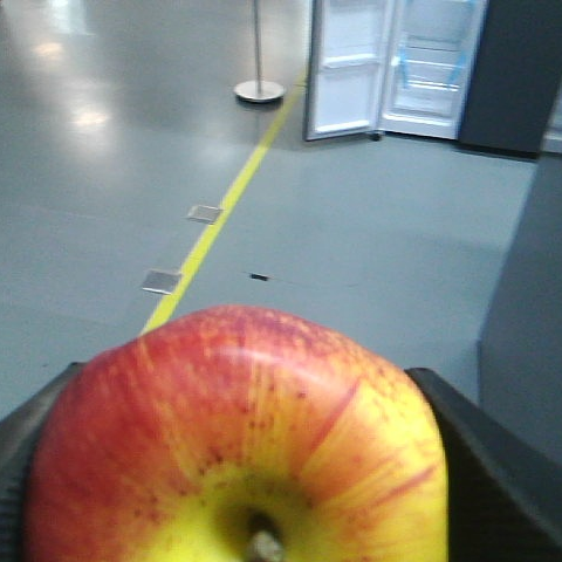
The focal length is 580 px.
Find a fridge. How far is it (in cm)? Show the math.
Pixel: (391, 61)
Edge pixels: (308, 70), (470, 70)
Apparent size = 470 - 308 = 162 px
True size ≈ 74.4 cm
Depth = focal length · true size / apparent size = 580 · 74.4 / 162 = 266.4 cm
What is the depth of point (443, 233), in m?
2.20
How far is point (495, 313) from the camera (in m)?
1.56
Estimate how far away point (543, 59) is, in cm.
240.4
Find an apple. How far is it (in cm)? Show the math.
Pixel: (240, 433)
Edge pixels: (42, 433), (438, 433)
Apparent size = 438 - 42 = 396 px
True size ≈ 6.3 cm
Depth = focal length · true size / apparent size = 580 · 6.3 / 396 = 9.2 cm
